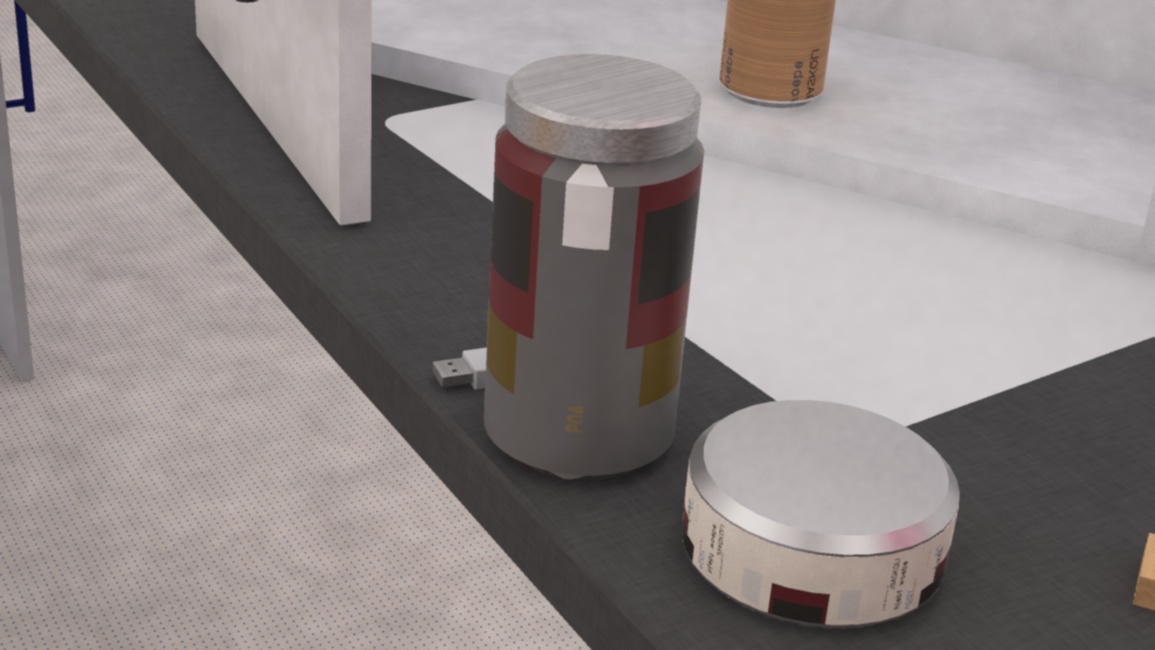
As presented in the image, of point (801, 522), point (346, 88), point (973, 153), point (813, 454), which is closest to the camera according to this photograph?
point (801, 522)

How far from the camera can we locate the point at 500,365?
576mm

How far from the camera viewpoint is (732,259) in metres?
0.74

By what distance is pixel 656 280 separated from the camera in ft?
1.81

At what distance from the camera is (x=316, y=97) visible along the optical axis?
74.6cm

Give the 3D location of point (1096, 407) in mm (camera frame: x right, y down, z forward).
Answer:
(197, 31, 651)

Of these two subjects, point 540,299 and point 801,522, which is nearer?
point 801,522

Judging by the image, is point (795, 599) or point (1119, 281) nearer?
point (795, 599)

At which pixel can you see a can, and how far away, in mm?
(819, 514), 516 mm

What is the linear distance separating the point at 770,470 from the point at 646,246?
8.0 cm

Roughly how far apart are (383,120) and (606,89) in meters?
0.33

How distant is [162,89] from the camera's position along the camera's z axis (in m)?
0.88

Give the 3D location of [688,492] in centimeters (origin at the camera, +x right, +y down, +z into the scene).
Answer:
(3.5, 5.3, 54.2)

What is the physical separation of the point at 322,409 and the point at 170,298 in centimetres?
31.8

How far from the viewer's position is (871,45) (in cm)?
94.9

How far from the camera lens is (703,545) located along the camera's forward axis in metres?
0.53

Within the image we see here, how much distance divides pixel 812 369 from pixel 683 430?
7.2 cm

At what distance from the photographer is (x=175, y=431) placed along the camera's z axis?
5.973ft
